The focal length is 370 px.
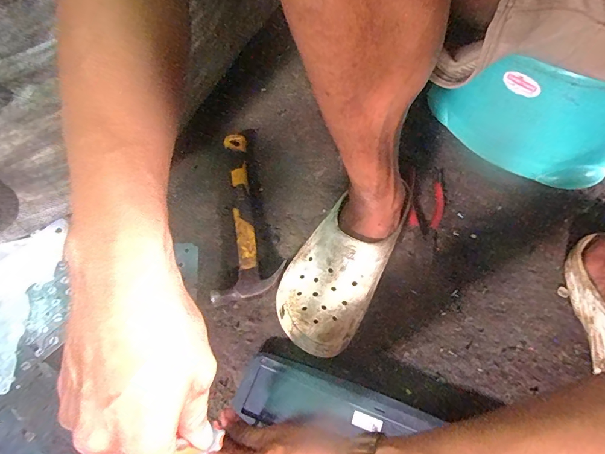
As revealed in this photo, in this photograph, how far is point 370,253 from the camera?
0.422 metres

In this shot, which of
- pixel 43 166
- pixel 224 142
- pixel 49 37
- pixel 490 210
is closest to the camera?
pixel 49 37

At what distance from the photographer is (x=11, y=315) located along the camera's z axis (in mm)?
450

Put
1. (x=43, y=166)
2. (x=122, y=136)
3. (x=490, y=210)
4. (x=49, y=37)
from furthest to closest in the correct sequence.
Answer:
(x=490, y=210)
(x=43, y=166)
(x=49, y=37)
(x=122, y=136)

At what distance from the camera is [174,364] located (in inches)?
7.70

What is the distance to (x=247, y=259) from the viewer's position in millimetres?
483

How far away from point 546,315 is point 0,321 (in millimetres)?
664

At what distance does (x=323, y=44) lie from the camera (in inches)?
8.94

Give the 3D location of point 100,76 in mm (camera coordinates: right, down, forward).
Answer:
(-119, -88, 217)

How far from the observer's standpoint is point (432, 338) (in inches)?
17.68

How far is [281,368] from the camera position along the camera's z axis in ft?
1.374

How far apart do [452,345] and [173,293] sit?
364mm

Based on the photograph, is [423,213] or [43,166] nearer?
[43,166]

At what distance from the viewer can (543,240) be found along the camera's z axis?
50.4cm

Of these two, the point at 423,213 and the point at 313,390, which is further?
the point at 423,213

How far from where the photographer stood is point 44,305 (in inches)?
18.15

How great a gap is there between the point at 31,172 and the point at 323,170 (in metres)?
0.380

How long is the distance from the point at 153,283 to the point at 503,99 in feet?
1.652

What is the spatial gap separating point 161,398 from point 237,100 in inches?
22.14

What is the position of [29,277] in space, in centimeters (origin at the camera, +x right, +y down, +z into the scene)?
(-35.0, 6.5, 47.3)

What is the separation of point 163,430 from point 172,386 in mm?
21

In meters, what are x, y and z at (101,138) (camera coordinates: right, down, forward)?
(-0.113, -0.050, 0.207)
